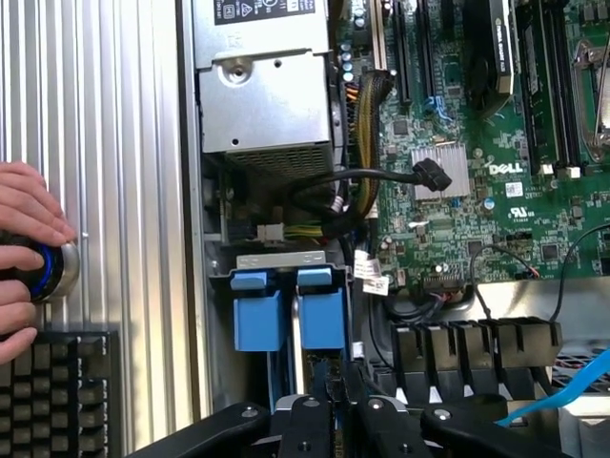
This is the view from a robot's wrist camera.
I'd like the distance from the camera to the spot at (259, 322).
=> About 185 mm
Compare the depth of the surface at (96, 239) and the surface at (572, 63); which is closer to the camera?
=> The surface at (572, 63)
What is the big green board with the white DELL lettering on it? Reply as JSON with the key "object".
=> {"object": "computer motherboard"}
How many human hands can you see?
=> One hand
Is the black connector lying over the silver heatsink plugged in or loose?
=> The black connector is loose and not plugged in.
